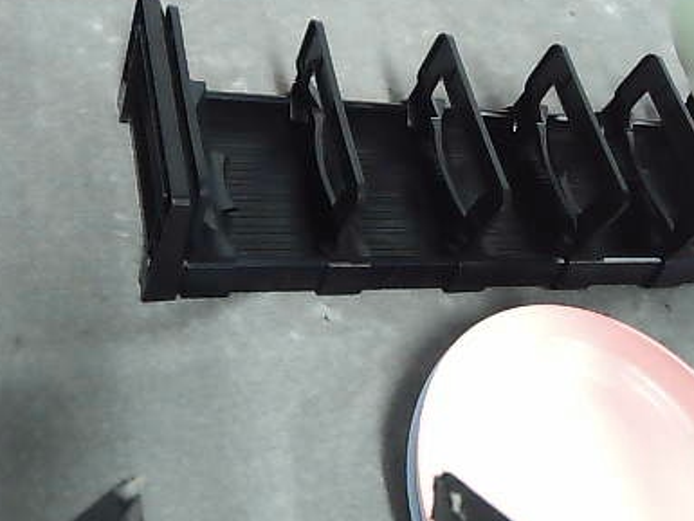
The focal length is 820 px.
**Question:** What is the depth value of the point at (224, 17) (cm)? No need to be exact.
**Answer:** Around 49 cm.

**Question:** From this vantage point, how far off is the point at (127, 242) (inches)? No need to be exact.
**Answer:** About 15 in from the camera.

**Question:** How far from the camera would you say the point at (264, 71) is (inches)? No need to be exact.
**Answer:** Around 19 in.

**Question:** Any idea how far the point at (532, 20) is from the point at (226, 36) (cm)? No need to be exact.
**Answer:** It comes to 23 cm.

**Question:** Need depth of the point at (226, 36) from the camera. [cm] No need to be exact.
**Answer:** Roughly 48 cm.

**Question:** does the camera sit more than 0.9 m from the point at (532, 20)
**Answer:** no

